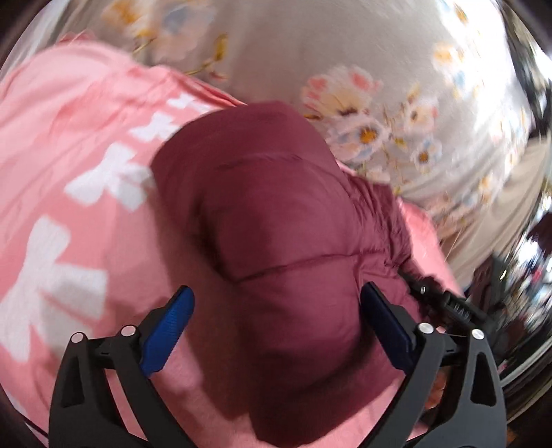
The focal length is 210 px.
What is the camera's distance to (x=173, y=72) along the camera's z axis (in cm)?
36.7

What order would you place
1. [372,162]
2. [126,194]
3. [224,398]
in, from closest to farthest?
[224,398]
[126,194]
[372,162]

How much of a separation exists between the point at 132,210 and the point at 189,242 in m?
0.063

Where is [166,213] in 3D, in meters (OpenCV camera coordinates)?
(-0.102, -0.010, 0.180)

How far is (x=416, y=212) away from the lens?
2.543ft

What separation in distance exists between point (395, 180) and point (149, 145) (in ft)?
2.631

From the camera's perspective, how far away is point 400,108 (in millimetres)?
471

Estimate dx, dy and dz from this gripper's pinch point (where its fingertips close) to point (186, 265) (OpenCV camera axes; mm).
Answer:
(-70, -2, 24)

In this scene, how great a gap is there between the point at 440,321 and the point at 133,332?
0.292 m

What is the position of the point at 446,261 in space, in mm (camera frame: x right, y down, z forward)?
(949, 203, 878)

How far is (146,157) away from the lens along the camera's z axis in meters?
0.221

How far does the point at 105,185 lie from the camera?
0.515 feet

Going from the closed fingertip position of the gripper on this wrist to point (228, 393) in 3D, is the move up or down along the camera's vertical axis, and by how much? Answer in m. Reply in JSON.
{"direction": "down", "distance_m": 0.070}

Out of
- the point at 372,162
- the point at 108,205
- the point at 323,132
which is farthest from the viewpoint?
the point at 372,162

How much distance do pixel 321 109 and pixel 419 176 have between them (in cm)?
52.5

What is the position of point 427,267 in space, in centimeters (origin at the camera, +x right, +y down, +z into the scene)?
(47.1, 13.5, 52.3)

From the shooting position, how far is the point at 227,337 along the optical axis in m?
0.128

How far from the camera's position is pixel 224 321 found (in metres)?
0.136

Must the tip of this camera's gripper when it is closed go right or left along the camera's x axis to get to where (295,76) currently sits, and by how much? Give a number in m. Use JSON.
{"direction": "right", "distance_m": 0.047}

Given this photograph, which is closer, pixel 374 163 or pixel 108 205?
pixel 108 205

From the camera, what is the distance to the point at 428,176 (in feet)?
2.278

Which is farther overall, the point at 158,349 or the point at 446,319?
the point at 446,319

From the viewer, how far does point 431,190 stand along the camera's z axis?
0.732 metres

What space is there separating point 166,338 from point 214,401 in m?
0.059

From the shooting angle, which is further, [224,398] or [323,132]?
[323,132]

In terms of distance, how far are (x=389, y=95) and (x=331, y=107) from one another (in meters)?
0.179

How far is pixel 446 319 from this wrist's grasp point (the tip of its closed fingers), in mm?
226
